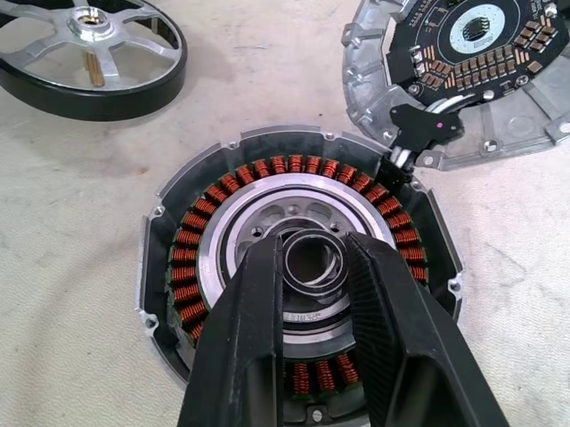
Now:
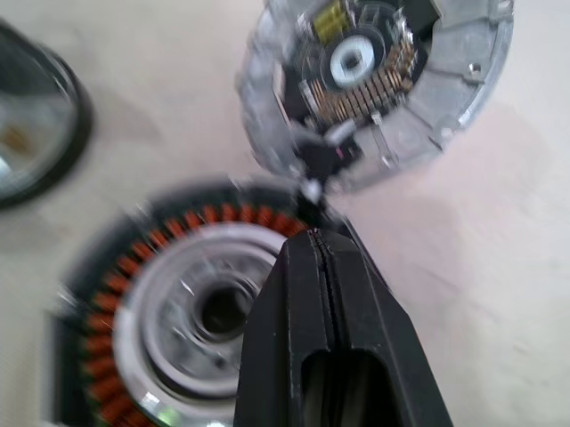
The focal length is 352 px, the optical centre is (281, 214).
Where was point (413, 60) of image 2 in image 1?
[550, 42]
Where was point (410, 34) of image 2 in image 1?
[554, 11]
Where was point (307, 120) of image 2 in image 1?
[412, 87]
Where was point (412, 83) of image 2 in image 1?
[542, 67]
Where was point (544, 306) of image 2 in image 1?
out of view
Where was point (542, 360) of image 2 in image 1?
out of view
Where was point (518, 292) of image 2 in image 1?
out of view
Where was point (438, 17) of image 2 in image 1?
out of view
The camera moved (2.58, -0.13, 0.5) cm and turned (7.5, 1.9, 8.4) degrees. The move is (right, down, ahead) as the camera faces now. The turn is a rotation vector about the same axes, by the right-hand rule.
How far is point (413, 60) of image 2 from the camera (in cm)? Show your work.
Match in image 1: (550, 42)
Lens distortion: small
Without the rotation = (550, 42) rotated by (-7.5, -1.9, -8.4) degrees = (495, 66)
Disparity in x = 495 − 413 = 82 px
Pixels from centre = 495 − 281 = 214 px
Depth = (focal length × move right − pixels from centre × move ahead) / disparity = (352 × 2.58 − 214 × 0.5) / 82 = (908.16 − 107) / 82 = 801.16 / 82 = 9.8 cm
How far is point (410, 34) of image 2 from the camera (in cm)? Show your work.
Match in image 1: (554, 11)
Lens distortion: small
Without the rotation = (554, 11) rotated by (-7.5, -1.9, -8.4) degrees = (492, 39)
Disparity in x = 492 − 410 = 82 px
Pixels from centre = 492 − 281 = 211 px
Depth = (focal length × move right − pixels from centre × move ahead) / disparity = (352 × 2.58 − 211 × 0.5) / 82 = (908.16 − 105.5) / 82 = 802.66 / 82 = 9.8 cm
